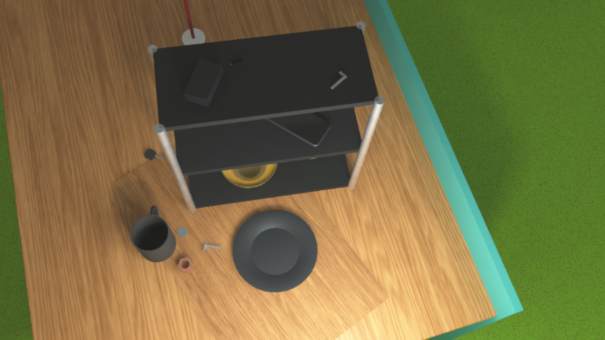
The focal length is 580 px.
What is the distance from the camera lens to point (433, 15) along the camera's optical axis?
2.54 m

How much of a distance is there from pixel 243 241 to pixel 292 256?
125 millimetres

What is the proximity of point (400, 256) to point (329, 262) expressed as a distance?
0.18 metres

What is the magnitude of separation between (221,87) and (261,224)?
0.47 meters

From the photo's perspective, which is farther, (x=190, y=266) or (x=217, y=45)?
(x=190, y=266)

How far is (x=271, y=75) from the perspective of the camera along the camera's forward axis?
1.11m

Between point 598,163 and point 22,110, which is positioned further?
point 598,163

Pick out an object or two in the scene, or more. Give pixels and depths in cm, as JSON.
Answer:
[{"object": "phone", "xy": [304, 127], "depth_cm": 130.2}, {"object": "mug", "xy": [153, 237], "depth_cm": 143.3}, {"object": "key", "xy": [151, 154], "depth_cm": 152.0}, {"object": "plate", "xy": [275, 251], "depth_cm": 143.2}]

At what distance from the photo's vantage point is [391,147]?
5.133 ft

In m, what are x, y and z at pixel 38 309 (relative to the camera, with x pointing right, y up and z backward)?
(-0.623, -0.330, -1.360)

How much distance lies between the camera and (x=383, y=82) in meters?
1.64

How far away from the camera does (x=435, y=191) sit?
1.52 metres

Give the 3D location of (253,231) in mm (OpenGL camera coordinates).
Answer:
(-122, -154, -1444)

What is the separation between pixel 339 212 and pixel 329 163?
13.3 centimetres

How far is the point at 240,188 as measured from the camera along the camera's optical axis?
148.1cm

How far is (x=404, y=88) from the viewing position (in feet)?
5.27

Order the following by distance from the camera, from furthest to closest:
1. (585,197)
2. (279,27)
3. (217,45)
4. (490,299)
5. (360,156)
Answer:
1. (585,197)
2. (279,27)
3. (490,299)
4. (360,156)
5. (217,45)

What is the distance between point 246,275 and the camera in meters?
1.40
